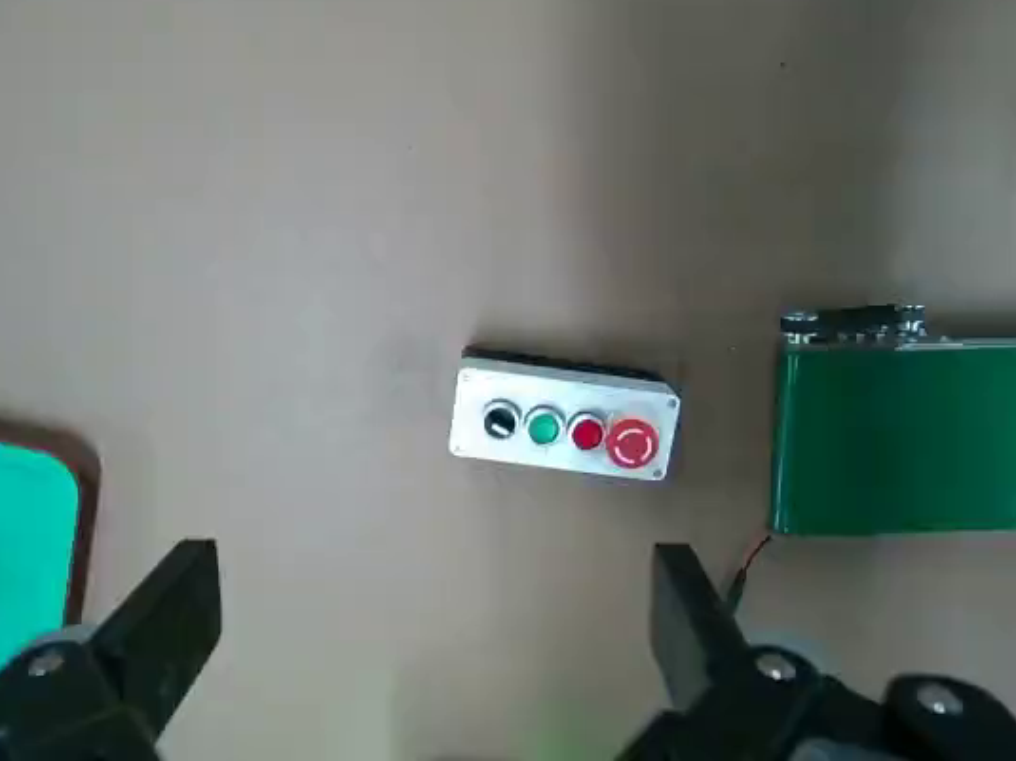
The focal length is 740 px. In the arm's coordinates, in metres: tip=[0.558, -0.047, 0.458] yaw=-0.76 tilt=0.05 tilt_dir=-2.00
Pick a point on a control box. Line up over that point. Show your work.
Control box: pixel (561, 426)
Spot straight below the gripper: (469, 279)
Offset right in the image: about 0.069 m
Offset up in the image: about -0.101 m
Image right, in the arm's axes = (cos(yaw), sin(yaw)) = (cos(-0.76), sin(-0.76)) = (0.725, -0.689)
Image up, in the arm's axes = (-sin(yaw), cos(yaw)) = (0.689, 0.725)
Move = offset right * image right + offset up * image up = 0.069 * (0.725, -0.689) + (-0.101) * (0.689, 0.725) = (-0.020, -0.121) m
Goal = tip + move = (0.558, -0.047) + (-0.020, -0.121) = (0.538, -0.168) m
Distance to move = sqrt((-0.020)^2 + (-0.121)^2) = 0.123 m
Lined up to begin with (within 0.02 m)? 0.123 >= 0.02, so no
